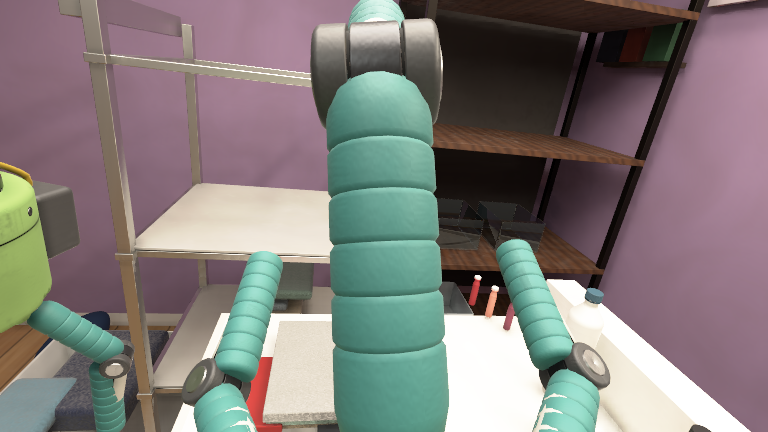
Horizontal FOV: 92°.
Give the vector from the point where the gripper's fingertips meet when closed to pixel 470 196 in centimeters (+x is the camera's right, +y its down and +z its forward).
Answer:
(49.8, -10.7, 201.9)

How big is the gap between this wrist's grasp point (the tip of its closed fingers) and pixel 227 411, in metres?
0.08

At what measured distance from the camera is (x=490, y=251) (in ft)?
5.63

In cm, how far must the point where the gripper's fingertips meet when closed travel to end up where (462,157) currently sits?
199.8

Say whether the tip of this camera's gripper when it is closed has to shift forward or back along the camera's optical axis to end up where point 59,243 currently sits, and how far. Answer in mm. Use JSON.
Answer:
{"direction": "forward", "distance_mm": 68}

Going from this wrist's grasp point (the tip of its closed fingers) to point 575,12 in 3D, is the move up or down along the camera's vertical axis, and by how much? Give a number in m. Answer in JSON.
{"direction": "up", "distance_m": 0.774}

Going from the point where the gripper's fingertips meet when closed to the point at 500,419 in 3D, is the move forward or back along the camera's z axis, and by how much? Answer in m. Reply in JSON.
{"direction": "forward", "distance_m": 0.652}

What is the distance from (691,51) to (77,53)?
254.0 centimetres

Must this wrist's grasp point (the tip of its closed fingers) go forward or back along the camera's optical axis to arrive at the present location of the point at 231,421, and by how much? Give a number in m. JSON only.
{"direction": "back", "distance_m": 0.033}

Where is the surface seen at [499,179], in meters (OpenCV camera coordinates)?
(0.662, -0.209, 2.138)

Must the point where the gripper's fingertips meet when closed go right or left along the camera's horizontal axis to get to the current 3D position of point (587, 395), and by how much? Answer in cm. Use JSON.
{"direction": "right", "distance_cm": 5.5}

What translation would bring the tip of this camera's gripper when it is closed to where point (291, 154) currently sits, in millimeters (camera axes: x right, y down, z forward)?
(-486, -317, 1825)

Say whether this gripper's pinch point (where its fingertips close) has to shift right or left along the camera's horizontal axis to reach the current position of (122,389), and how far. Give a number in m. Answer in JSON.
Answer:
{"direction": "left", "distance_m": 0.147}

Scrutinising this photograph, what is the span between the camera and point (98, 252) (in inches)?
78.86

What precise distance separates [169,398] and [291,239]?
1.30 meters

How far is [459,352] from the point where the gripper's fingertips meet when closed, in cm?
92.7

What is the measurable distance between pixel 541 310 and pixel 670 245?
169.8 cm

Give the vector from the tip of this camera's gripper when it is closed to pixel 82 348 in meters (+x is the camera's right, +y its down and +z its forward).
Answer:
(-0.152, 0.072, 0.054)

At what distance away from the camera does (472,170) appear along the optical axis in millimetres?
2094

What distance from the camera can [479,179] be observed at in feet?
6.96
